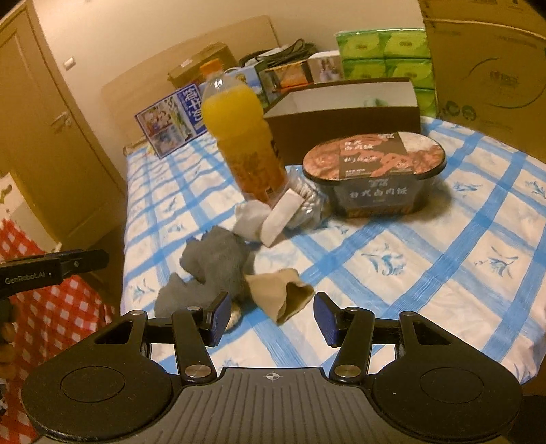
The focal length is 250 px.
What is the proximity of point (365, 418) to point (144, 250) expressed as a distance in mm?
538

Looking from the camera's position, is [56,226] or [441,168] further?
[56,226]

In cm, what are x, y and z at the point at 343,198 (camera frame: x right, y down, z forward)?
(9.8, -5.1, 33.7)

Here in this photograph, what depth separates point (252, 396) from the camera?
0.160 feet

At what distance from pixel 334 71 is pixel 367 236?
0.589 m

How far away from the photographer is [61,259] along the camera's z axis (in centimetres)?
15.2

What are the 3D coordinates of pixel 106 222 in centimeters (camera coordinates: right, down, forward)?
(-131.3, -10.2, 172.2)

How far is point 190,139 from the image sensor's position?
0.974m

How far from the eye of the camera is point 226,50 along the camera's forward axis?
1.305 meters

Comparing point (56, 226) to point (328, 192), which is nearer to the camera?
point (328, 192)

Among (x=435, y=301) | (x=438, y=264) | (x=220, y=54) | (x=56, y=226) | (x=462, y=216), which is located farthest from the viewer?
(x=56, y=226)

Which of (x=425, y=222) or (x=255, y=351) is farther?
(x=425, y=222)

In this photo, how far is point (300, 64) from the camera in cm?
72.9

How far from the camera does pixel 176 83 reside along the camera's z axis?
1.334 metres

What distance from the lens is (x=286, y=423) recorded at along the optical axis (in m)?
0.041

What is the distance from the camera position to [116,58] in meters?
1.174

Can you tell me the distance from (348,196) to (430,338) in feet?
0.914

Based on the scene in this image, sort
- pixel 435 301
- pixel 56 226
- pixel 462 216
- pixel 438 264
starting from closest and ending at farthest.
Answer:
pixel 435 301
pixel 438 264
pixel 462 216
pixel 56 226

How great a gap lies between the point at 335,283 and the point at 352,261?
3.8 cm

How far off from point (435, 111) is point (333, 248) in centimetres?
50.2

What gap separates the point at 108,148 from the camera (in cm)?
148.0

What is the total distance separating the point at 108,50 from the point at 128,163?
94.6 centimetres

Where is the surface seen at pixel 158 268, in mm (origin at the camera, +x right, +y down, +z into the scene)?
(-208, 60, 435)
